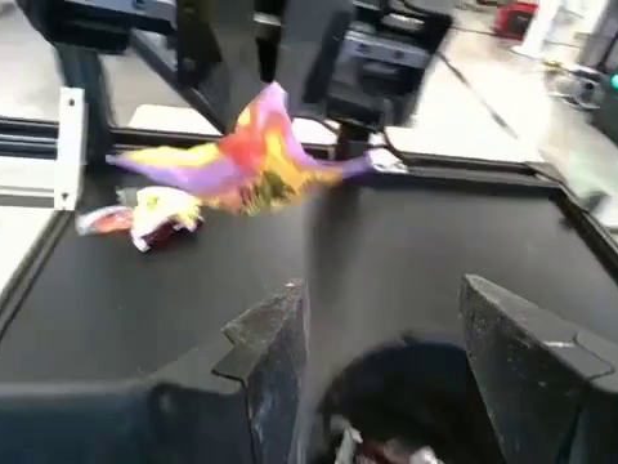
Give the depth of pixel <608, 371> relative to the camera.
5.7 centimetres
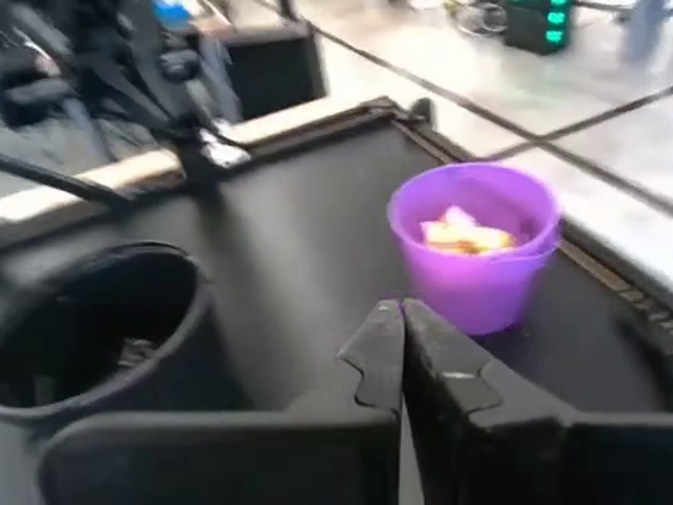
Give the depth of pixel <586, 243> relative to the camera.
49.0 centimetres
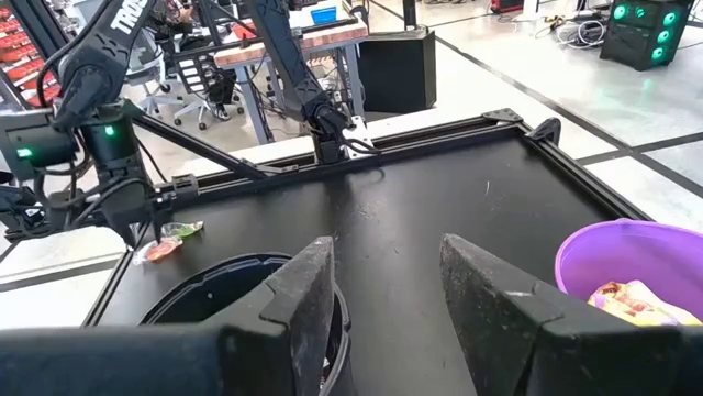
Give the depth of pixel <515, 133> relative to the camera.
68.1 centimetres
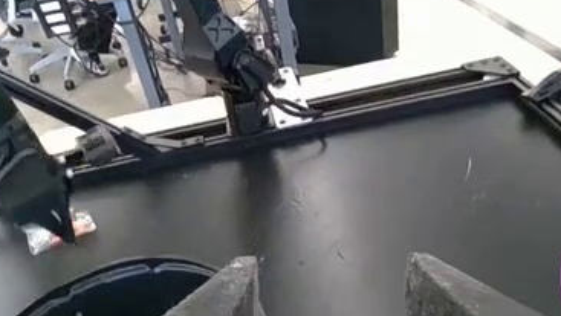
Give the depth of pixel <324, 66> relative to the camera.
288.6 centimetres
